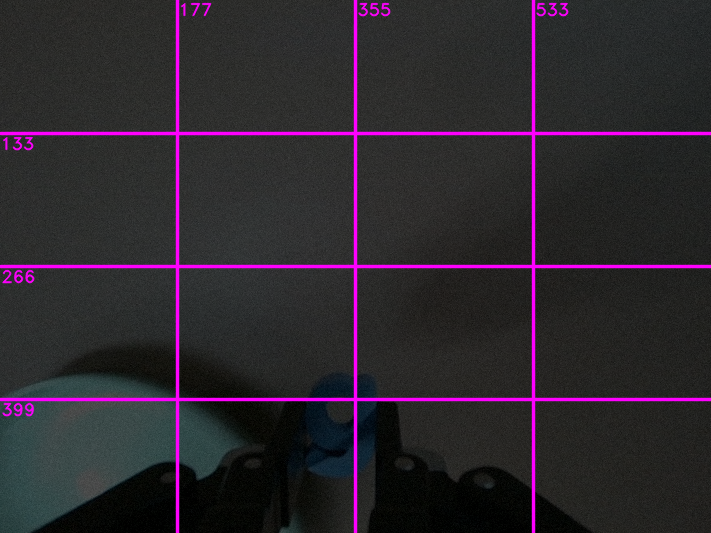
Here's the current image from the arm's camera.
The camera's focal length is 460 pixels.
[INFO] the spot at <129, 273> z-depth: 24 cm
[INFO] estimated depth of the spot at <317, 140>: 21 cm
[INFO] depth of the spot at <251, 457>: 12 cm
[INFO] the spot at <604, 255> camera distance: 20 cm
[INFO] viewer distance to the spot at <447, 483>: 12 cm
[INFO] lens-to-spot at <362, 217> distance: 21 cm
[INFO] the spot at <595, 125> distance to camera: 18 cm
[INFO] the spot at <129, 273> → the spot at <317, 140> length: 12 cm
